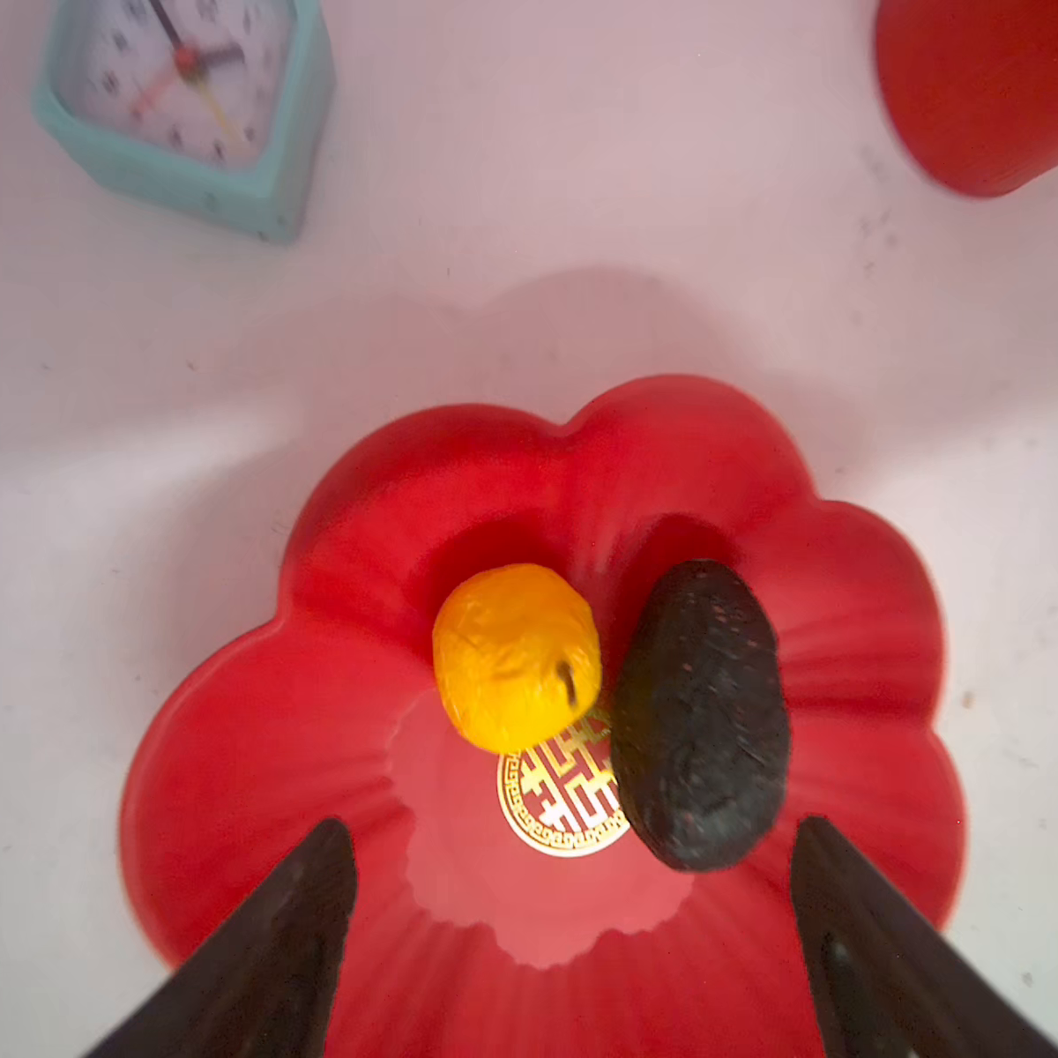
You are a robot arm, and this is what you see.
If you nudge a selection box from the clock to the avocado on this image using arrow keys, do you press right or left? Right.
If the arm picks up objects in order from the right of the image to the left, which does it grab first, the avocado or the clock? The avocado.
